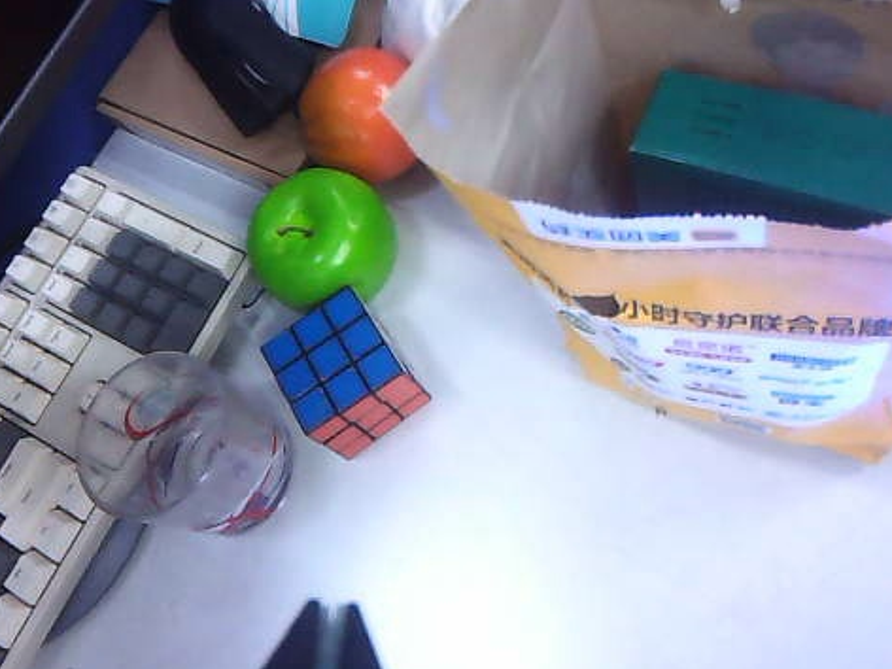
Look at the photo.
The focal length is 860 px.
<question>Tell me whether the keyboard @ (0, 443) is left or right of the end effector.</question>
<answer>Left.</answer>
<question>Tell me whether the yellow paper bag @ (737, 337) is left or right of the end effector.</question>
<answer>Right.</answer>
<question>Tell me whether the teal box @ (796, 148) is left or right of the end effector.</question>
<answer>Right.</answer>
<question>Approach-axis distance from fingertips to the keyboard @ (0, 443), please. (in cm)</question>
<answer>30.3 cm.</answer>
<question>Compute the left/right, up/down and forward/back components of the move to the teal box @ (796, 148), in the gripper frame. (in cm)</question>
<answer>Right 14.3 cm; down 3.1 cm; forward 22.6 cm.</answer>
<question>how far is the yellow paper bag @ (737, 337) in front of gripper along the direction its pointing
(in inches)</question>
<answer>5.6 in.</answer>
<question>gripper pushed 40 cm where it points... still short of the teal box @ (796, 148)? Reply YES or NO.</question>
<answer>NO.</answer>
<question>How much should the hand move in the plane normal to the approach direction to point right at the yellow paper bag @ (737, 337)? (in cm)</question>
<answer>Right 10.0 cm; down 5.6 cm.</answer>
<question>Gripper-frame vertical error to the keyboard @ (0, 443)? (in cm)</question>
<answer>Down 23.3 cm.</answer>
